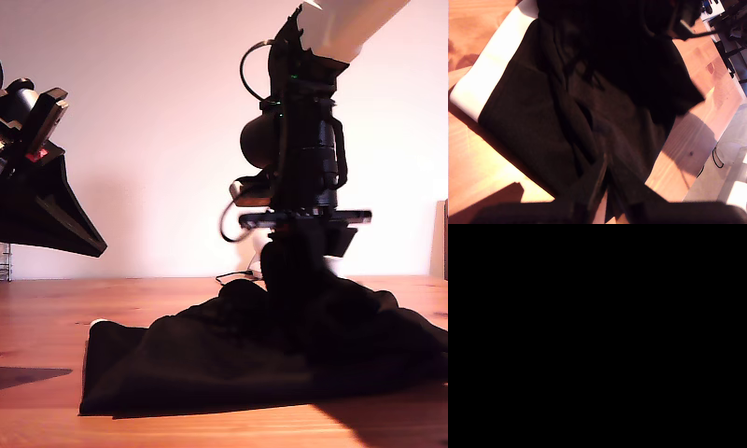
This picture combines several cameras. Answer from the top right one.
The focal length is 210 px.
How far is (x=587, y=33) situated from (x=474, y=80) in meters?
0.150

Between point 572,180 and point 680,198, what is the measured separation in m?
0.182

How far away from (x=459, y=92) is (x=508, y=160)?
71 millimetres

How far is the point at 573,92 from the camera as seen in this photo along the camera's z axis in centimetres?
23.8

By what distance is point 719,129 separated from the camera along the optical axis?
0.428 m

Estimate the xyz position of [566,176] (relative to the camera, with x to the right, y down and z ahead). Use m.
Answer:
(-0.036, 0.060, 0.208)

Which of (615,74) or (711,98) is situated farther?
(711,98)

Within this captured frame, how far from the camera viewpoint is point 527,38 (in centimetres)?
22.8

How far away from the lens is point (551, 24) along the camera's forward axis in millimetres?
251

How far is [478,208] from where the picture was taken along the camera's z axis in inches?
6.78

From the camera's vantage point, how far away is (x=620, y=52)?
0.953 feet

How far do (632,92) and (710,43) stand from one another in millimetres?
345

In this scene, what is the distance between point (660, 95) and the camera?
0.307m

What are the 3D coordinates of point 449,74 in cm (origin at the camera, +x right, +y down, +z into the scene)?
(-13.5, -3.7, 18.6)

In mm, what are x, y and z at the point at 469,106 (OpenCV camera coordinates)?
(-110, -8, 175)

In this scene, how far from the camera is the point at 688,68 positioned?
42.4 centimetres

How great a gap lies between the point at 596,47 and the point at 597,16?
0.038 m

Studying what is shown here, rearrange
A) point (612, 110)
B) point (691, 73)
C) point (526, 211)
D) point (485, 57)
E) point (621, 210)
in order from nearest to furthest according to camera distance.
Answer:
point (526, 211), point (621, 210), point (485, 57), point (612, 110), point (691, 73)

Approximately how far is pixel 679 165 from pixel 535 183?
220mm

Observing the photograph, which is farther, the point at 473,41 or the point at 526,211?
the point at 473,41

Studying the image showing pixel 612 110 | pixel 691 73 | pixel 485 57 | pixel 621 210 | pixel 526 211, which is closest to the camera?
pixel 526 211

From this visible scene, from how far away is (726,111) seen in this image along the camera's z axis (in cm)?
46.9

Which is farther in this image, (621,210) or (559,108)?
(559,108)
